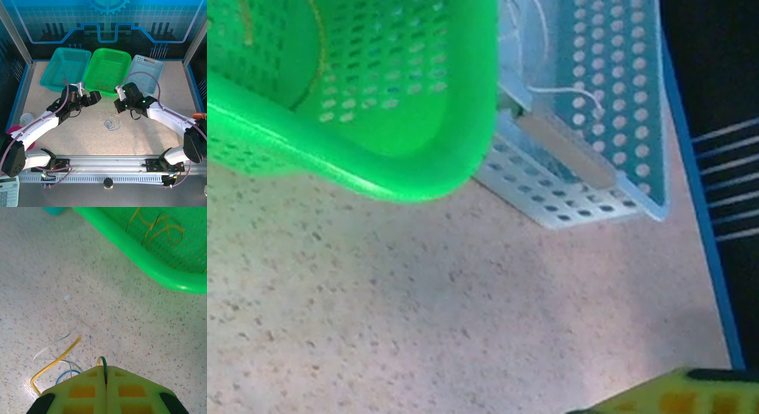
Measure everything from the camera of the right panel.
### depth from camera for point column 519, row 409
0.41 m

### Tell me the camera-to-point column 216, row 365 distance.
0.26 m

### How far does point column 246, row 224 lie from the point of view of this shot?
0.29 m

